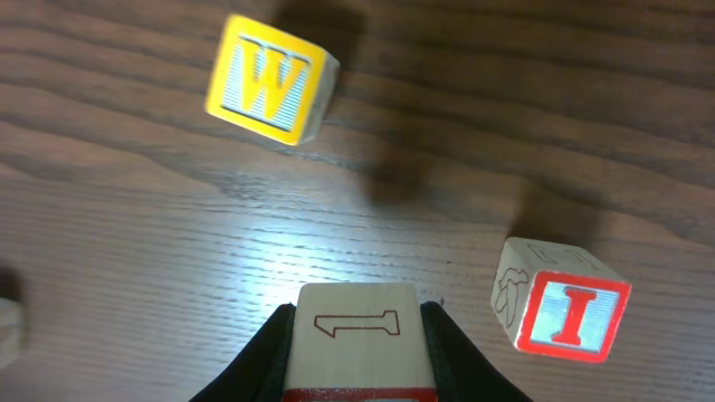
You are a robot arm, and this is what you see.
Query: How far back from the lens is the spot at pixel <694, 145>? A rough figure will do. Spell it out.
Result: one hundred twenty-eight millimetres
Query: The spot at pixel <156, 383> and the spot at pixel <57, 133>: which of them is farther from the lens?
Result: the spot at pixel <156, 383>
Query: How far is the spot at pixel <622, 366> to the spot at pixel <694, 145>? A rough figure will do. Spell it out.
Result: ninety-three millimetres
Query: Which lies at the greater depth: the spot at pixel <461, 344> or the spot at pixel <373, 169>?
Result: the spot at pixel <373, 169>
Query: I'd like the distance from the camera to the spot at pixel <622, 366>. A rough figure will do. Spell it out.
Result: one hundred fifty-one millimetres
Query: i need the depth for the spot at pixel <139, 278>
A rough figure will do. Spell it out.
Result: one hundred sixty millimetres
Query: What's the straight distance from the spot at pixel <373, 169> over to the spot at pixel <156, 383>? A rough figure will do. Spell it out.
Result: one hundred forty-seven millimetres
